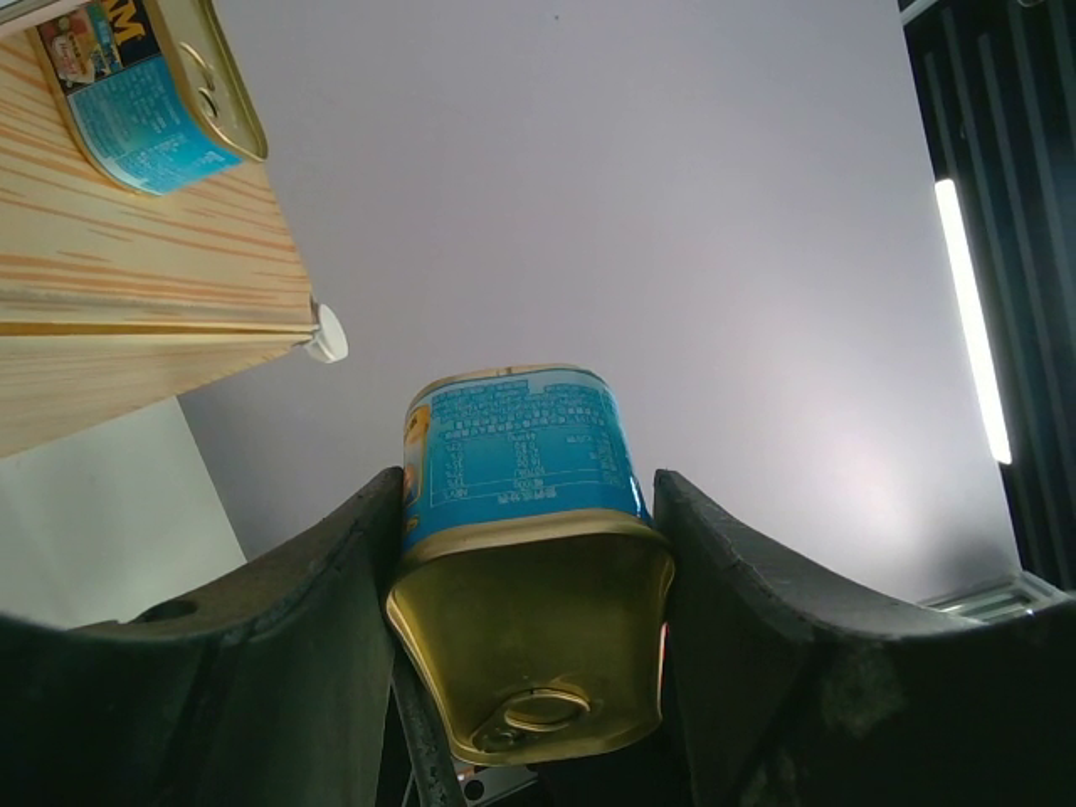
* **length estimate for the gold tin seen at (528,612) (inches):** 3.5
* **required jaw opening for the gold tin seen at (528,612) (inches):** 1.9
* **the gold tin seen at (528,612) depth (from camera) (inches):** 4.9
